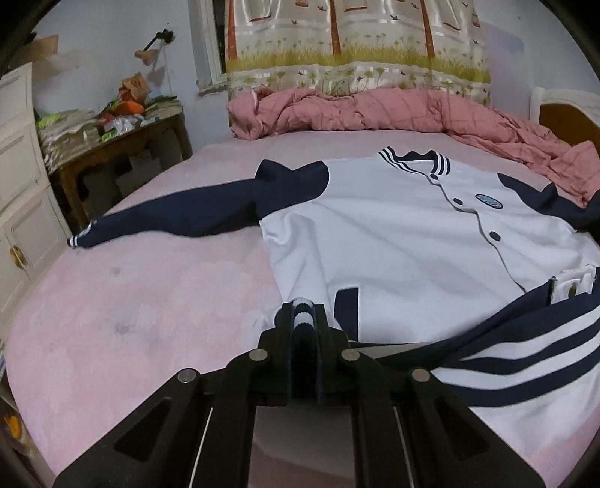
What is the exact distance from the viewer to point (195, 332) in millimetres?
172

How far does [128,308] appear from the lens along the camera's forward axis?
195mm

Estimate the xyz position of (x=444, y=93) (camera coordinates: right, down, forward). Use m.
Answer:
(0.648, -0.692, 0.683)

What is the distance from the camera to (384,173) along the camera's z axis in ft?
1.288

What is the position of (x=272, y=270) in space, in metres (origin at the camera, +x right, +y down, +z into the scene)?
(-0.025, 0.019, 0.224)

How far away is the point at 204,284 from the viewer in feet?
0.712

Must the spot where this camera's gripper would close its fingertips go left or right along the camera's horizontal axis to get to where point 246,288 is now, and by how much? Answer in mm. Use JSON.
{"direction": "left", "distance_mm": 47}

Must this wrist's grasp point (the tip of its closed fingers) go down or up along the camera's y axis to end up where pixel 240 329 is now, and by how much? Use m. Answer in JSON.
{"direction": "down", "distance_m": 0.028}

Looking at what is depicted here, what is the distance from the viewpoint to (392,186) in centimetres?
34.7

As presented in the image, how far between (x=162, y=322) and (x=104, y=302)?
4.53 inches

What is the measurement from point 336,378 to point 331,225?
0.650 ft

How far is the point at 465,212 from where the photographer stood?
0.258 metres

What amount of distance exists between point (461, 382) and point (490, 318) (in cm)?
5.8

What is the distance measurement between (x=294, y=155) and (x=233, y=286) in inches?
18.06

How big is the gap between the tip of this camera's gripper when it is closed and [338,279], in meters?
0.069

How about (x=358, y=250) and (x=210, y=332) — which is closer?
(x=210, y=332)

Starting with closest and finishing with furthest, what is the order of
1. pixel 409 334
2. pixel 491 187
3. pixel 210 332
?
pixel 409 334 < pixel 210 332 < pixel 491 187

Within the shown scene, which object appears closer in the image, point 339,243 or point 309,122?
point 339,243

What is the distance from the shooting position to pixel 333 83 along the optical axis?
3.207 ft

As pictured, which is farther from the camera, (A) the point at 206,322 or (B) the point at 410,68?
(B) the point at 410,68

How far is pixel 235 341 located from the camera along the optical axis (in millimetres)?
164

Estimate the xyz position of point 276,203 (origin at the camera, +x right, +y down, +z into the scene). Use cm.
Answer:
(-2.8, -6.3, 30.5)

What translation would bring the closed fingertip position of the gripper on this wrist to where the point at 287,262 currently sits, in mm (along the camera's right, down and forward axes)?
(-10, -23, 86)

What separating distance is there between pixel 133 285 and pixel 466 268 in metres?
0.363

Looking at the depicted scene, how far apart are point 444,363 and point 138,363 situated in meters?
0.235

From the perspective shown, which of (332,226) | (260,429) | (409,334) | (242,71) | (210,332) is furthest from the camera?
(242,71)

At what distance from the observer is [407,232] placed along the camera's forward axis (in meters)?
0.237
